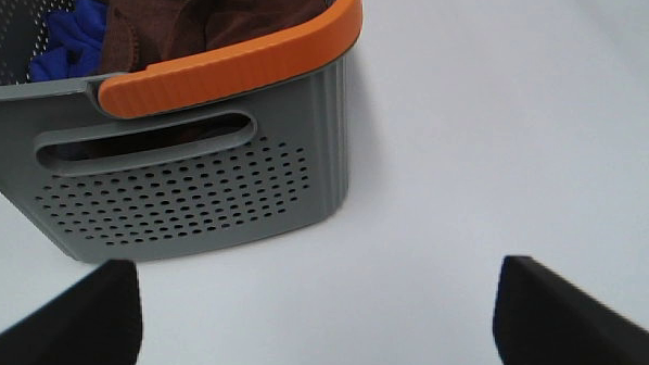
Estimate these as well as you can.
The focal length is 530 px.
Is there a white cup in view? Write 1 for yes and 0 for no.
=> 0
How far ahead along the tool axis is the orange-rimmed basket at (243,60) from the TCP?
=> 16.0 centimeters
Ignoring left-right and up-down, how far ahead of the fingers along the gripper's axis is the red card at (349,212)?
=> This image doesn't seem to have a red card in it.
